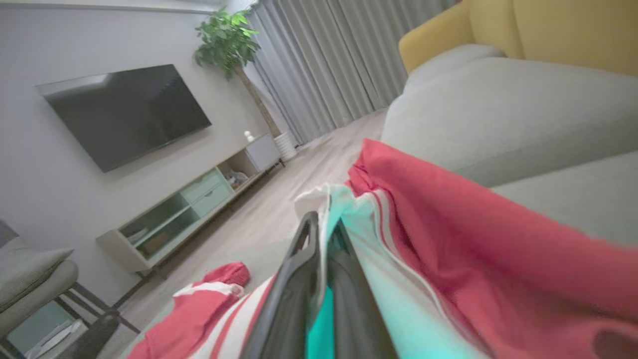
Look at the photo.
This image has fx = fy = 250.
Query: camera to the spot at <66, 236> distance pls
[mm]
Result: 1571
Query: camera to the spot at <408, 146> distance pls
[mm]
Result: 608
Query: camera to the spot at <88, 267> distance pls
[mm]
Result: 1630
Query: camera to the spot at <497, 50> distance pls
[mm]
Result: 1291
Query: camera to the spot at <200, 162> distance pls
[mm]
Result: 2552
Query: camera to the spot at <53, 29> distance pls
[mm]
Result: 1730
